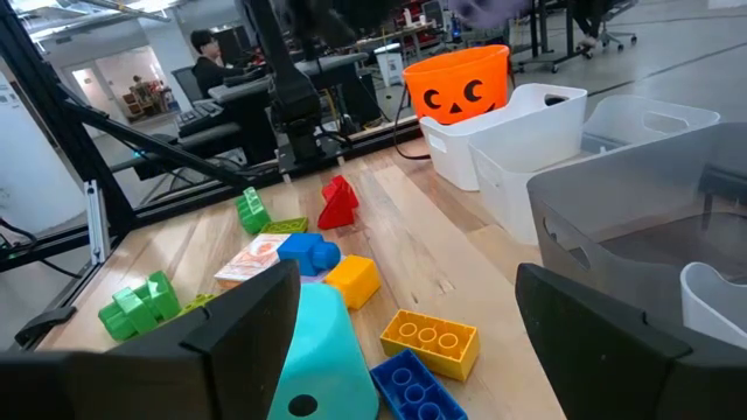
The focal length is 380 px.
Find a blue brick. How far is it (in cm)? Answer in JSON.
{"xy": [418, 398], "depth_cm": 23.4}
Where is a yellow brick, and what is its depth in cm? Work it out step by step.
Pixel: (354, 275)
Endpoints: (339, 263), (371, 295)
Span in pixels = √((371 - 339)² + (295 - 263)²) = 45 px
Actual span ≈ 4.1 cm
Distance = focal length · actual span / span in pixels = 380 · 4.1 / 45 = 34.6 cm
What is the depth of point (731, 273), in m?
0.28
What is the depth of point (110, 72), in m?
4.28
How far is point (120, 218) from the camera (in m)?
0.68
